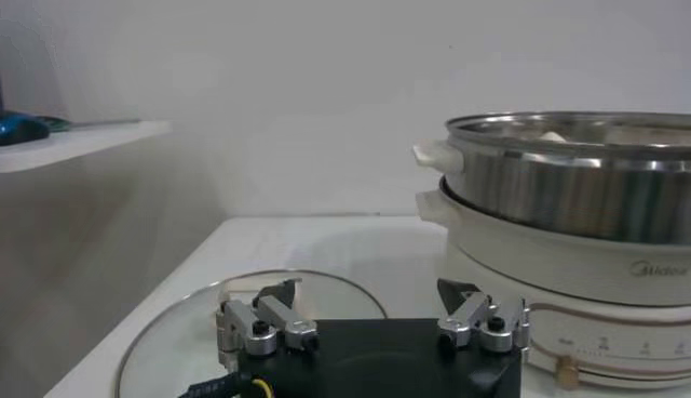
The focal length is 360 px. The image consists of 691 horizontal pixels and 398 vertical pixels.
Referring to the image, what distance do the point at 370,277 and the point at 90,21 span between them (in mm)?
698

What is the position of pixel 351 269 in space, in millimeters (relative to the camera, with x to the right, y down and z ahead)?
(4, 102, 541)

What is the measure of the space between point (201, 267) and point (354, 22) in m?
0.495

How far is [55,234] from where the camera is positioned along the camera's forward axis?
81.3 centimetres

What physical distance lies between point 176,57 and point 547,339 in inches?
28.94

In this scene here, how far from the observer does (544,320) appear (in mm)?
310

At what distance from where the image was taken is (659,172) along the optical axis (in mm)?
243

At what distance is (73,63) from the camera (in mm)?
685

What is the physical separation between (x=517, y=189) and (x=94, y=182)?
0.839 m

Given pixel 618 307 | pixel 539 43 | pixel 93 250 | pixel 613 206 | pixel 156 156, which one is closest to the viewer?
pixel 613 206

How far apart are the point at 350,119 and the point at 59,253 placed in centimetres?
75.6

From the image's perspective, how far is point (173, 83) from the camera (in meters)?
0.687

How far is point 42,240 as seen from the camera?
2.689 ft

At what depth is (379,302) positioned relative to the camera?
46.1 centimetres

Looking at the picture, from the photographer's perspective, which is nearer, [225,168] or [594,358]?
[594,358]

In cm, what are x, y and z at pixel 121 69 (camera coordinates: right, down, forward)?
(-44.3, -25.8, 68.4)

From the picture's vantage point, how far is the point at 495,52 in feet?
2.081

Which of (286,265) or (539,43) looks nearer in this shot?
(286,265)

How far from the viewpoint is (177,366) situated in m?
0.363

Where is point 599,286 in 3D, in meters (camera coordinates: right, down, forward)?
(0.201, 0.067, 0.282)

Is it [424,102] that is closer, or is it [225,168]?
[424,102]

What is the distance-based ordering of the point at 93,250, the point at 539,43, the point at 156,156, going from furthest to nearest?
the point at 93,250
the point at 156,156
the point at 539,43

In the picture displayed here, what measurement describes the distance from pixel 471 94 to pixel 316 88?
291mm
